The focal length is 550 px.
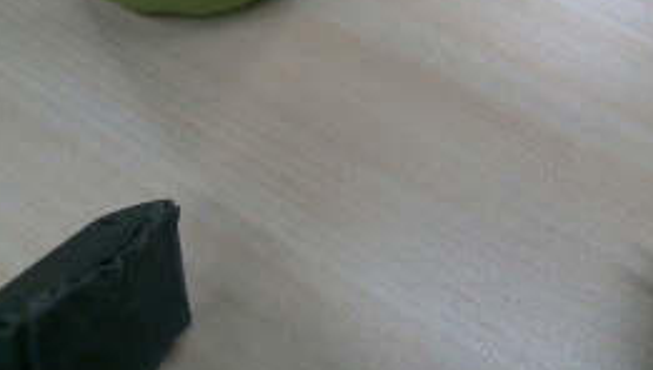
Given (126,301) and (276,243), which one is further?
(276,243)

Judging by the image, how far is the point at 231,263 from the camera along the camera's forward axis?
106 millimetres

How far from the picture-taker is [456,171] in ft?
0.362

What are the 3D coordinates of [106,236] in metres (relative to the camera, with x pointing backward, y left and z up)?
(-0.071, 0.027, -0.006)

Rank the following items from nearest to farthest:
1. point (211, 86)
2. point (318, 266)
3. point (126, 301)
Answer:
1. point (126, 301)
2. point (318, 266)
3. point (211, 86)

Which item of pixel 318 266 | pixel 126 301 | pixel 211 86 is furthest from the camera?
pixel 211 86

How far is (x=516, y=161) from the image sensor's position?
110 mm

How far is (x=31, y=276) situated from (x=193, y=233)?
4.7cm

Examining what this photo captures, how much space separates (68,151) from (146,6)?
0.037 meters

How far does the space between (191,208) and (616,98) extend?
9.4cm

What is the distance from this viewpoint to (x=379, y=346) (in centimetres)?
9.6

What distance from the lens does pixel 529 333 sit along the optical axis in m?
0.094

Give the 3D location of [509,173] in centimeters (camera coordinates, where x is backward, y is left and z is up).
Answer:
(-10.9, -3.8, 0.2)

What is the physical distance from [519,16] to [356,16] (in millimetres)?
40

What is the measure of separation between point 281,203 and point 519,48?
0.066m

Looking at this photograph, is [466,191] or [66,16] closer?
[466,191]

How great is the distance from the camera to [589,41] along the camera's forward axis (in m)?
0.123

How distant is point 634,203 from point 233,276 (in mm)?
80

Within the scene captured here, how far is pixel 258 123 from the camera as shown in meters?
0.120

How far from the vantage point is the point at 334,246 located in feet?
0.347

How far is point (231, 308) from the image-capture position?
0.335ft

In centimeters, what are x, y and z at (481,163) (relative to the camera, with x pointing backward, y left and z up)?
(-11.1, -3.2, 0.4)

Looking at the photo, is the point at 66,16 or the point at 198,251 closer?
the point at 198,251
